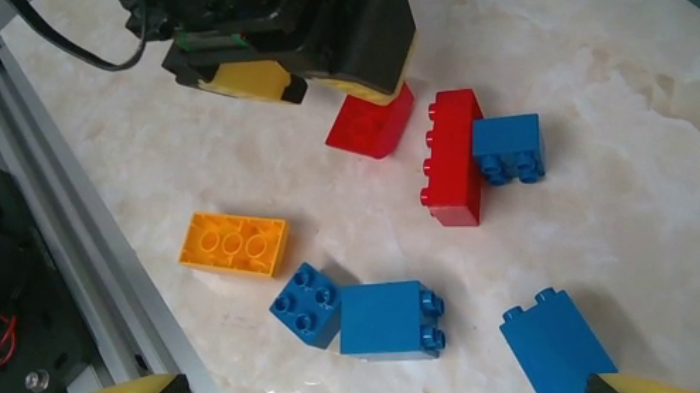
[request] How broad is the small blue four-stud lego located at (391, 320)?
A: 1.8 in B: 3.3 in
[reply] A
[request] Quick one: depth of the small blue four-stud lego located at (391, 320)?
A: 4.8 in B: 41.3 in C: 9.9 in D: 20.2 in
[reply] C
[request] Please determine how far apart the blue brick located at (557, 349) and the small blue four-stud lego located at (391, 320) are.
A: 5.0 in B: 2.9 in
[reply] B
